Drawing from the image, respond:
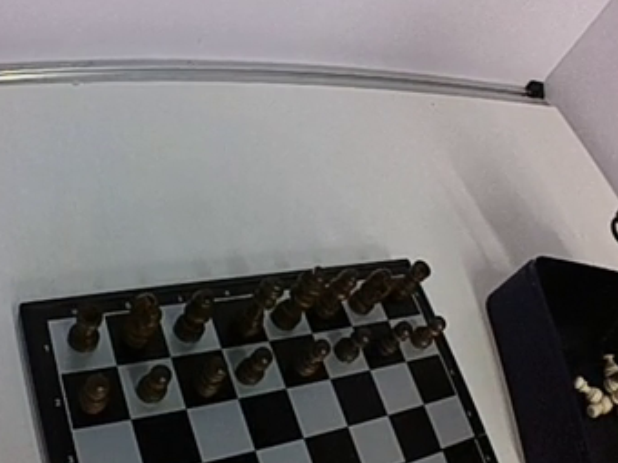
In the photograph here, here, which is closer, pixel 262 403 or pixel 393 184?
pixel 262 403

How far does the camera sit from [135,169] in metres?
0.424

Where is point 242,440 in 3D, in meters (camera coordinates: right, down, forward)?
(-0.034, 0.114, 0.323)

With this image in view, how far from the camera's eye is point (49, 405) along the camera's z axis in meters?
0.289

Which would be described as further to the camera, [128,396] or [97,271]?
[97,271]

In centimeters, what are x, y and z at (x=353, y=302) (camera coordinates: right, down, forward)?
(3.0, 4.7, 41.1)

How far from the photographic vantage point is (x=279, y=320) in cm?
37.5

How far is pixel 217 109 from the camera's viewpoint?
498 millimetres

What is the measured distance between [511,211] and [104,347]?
1.401ft

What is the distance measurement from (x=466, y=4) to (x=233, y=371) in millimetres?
495

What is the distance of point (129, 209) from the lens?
1.319ft

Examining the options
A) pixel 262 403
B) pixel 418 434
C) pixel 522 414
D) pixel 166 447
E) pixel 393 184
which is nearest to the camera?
pixel 166 447

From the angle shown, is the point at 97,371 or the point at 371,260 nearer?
the point at 97,371

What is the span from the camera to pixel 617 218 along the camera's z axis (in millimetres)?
495

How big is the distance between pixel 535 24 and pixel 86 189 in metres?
0.593

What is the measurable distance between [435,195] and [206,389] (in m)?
0.309

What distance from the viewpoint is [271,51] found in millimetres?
588

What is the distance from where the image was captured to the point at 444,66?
72.5cm

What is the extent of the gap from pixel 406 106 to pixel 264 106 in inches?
6.70

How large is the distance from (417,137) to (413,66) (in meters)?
0.144

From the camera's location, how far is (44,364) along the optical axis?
0.300m

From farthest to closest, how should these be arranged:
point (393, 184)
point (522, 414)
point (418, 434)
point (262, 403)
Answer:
1. point (393, 184)
2. point (522, 414)
3. point (418, 434)
4. point (262, 403)

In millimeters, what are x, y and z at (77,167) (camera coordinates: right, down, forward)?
(-158, -46, 404)
